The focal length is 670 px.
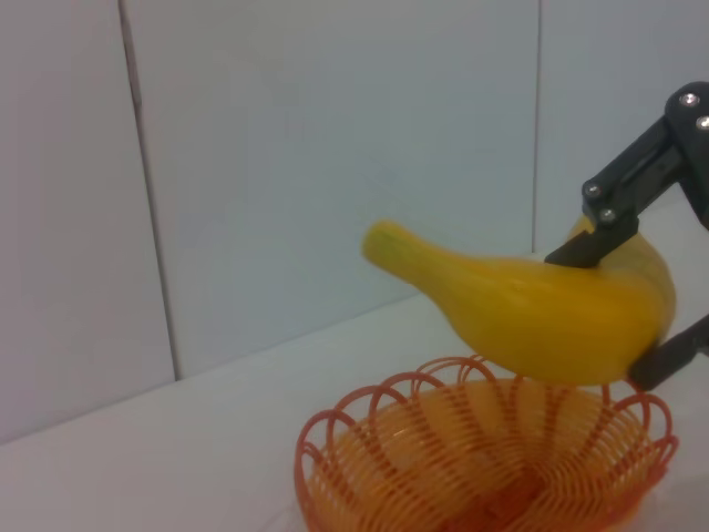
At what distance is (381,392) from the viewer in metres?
0.332

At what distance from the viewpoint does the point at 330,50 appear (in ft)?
1.530

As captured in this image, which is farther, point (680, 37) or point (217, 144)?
point (680, 37)

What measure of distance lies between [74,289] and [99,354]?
0.148ft

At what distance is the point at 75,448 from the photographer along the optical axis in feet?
1.266

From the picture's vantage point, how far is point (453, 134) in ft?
1.861

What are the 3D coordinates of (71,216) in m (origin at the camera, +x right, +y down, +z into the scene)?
(-0.155, -0.030, 0.384)

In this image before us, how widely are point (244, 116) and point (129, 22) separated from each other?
0.089m

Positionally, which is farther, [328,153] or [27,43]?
[328,153]

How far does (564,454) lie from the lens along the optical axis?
1.094ft

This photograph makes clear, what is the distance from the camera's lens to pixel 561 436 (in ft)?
1.120

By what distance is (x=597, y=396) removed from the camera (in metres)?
0.344

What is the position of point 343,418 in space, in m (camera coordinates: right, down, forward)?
(-0.001, 0.069, 0.312)

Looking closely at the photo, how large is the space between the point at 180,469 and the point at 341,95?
273 millimetres

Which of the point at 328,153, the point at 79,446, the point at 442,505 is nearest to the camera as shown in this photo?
the point at 442,505

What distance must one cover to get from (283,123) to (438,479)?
25.5 cm

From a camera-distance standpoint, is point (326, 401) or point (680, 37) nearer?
point (326, 401)

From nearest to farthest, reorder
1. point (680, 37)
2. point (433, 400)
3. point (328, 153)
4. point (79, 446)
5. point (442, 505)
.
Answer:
point (442, 505) < point (433, 400) < point (79, 446) < point (328, 153) < point (680, 37)

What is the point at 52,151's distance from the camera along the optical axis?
368 mm

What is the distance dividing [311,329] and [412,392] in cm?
18.9

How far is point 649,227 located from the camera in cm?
75.9

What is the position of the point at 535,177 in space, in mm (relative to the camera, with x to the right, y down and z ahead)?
(183, -89, 657)

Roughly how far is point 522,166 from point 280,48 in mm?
291
